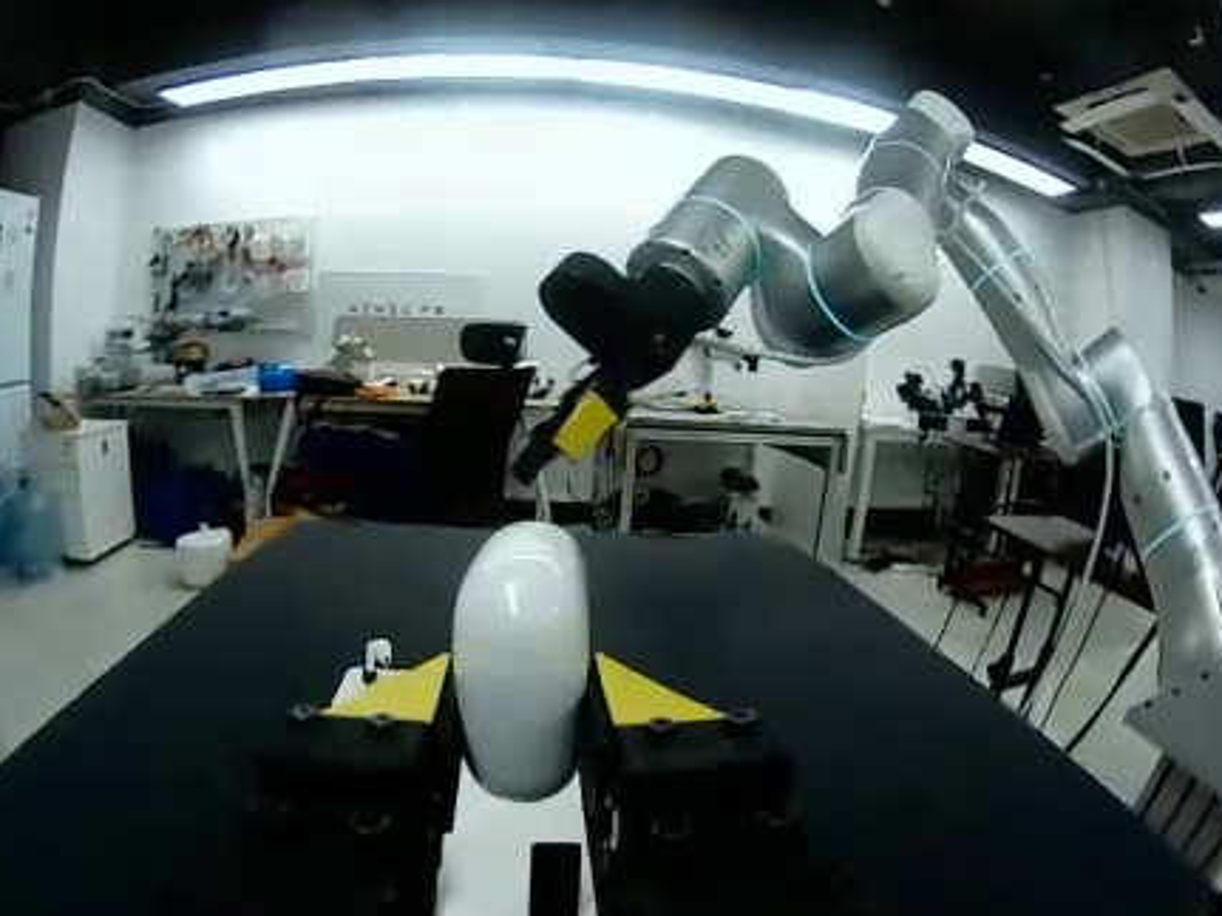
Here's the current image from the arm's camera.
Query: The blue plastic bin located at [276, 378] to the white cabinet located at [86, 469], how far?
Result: Best guess: 106.3 cm.
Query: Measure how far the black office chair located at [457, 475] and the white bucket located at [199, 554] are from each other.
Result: They're about 114.9 cm apart.
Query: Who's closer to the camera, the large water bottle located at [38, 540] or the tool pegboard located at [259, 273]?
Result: The large water bottle sits closer.
